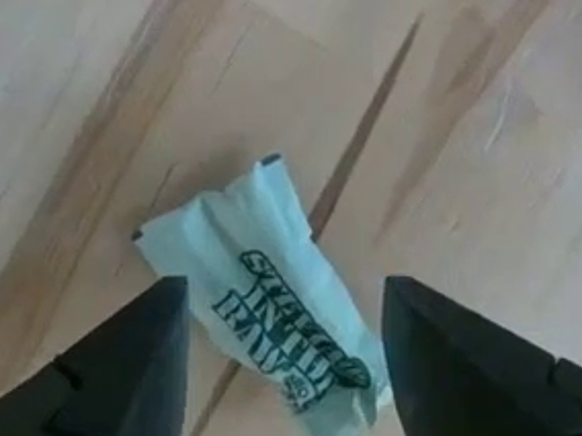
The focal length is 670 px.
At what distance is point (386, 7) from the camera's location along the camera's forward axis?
0.411 feet

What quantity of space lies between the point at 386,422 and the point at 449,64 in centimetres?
7.0

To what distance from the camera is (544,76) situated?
13.6cm

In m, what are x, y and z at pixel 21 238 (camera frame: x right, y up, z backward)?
(-0.046, -0.003, -0.111)

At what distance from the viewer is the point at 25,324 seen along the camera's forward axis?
0.368 feet

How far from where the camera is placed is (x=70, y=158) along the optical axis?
4.39 inches

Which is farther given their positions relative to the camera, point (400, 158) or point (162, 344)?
point (400, 158)

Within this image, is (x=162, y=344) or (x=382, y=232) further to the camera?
(x=382, y=232)

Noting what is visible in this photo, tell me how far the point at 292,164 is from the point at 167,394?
52 millimetres

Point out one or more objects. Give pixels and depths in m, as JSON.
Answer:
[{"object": "single wrapper", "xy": [279, 310], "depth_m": 0.117}]

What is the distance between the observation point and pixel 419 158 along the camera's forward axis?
13.0cm

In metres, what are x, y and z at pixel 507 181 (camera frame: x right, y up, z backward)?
(0.042, 0.007, -0.136)

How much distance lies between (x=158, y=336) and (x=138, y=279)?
36 mm

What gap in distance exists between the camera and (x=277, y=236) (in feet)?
0.383

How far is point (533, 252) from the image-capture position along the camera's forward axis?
0.139 metres

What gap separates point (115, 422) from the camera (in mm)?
62
